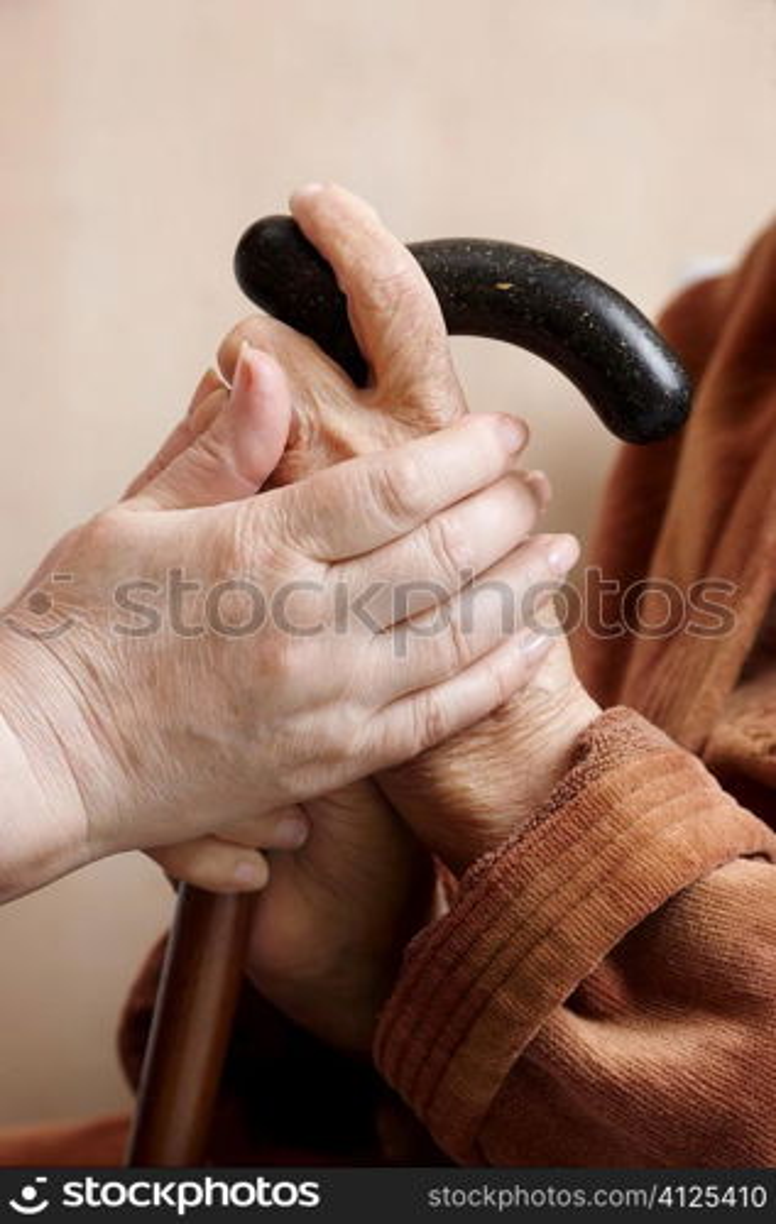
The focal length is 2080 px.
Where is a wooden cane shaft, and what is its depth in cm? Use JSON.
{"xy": [189, 1029], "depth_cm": 63.1}
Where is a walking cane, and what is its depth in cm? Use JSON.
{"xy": [319, 312], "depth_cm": 59.1}
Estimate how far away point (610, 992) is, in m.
0.591
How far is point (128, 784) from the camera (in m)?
0.571
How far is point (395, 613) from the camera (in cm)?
57.3
